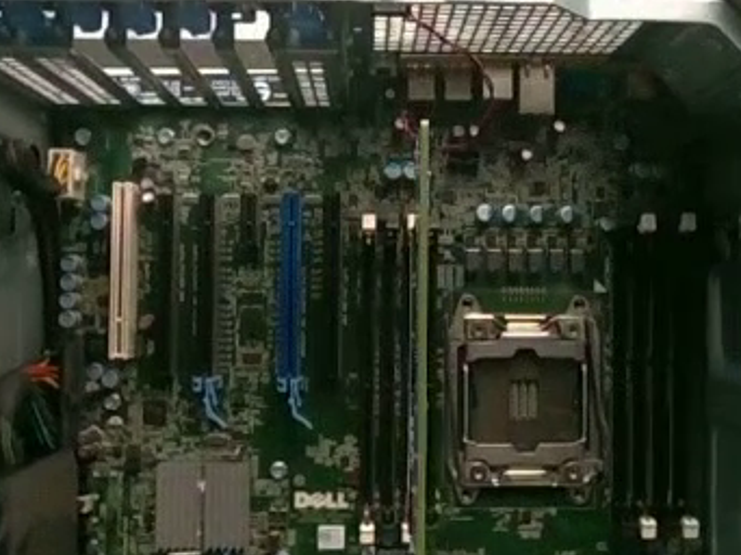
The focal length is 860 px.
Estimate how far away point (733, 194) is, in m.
0.399
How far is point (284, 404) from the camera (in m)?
0.425
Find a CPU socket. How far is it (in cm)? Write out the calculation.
Pixel: (521, 371)
Edges: (524, 315), (524, 486)
Span in pixels = 486 - 315 = 171 px
Actual span ≈ 8.4 cm
Depth = focal length × actual span / span in pixels = 860 × 8.4 / 171 = 42.2 cm
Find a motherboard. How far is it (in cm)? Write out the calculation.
Pixel: (395, 334)
Edges: (80, 390), (702, 368)
Span in pixels = √((702 - 80)² + (390 - 368)²) = 622 px
Actual span ≈ 30.9 cm
Depth = focal length × actual span / span in pixels = 860 × 30.9 / 622 = 42.7 cm
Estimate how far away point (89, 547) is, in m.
0.420
